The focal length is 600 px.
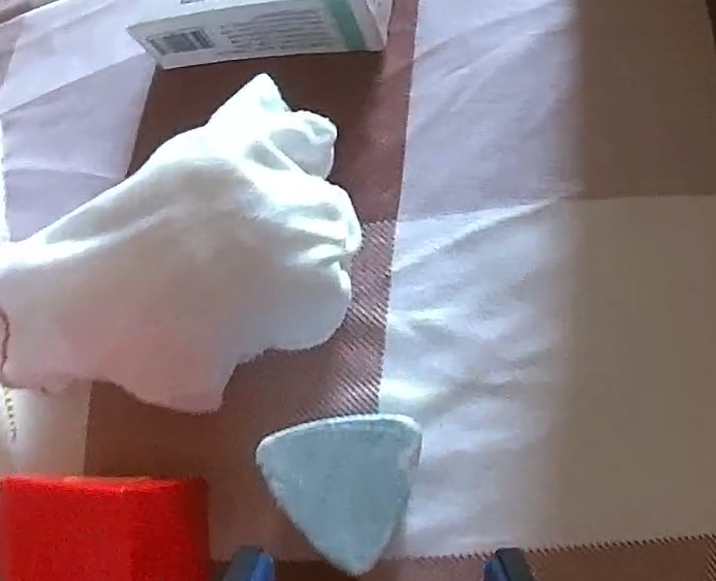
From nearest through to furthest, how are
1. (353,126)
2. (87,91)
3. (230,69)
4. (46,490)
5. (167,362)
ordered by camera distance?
(46,490) → (167,362) → (353,126) → (230,69) → (87,91)

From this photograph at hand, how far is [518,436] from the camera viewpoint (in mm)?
160

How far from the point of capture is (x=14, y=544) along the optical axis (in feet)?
0.451

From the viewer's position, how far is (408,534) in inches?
6.32

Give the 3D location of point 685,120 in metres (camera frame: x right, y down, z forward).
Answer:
(0.104, -0.060, 0.168)

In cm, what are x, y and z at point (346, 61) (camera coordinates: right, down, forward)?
(-0.4, -8.3, 20.5)

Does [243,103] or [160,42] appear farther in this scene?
[160,42]

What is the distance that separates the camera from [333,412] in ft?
0.574

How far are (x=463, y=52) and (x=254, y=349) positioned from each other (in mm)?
122

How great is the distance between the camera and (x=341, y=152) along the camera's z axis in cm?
19.6

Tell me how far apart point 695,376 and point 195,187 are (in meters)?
0.148

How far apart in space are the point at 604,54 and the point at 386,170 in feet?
0.282

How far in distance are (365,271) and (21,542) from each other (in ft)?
0.427

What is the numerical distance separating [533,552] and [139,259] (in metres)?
0.138

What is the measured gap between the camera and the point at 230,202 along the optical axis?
0.155 m

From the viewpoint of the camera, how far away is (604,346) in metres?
0.159

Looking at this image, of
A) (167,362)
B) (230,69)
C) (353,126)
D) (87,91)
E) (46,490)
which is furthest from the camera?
(87,91)

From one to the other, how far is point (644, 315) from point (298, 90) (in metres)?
0.138

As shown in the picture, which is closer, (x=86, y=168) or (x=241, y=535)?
(x=241, y=535)

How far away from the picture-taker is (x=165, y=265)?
0.158 meters

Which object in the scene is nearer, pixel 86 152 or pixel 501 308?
pixel 501 308

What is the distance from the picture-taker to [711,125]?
16.6 centimetres

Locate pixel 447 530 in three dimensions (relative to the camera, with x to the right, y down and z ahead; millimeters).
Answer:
(25, 68, 158)
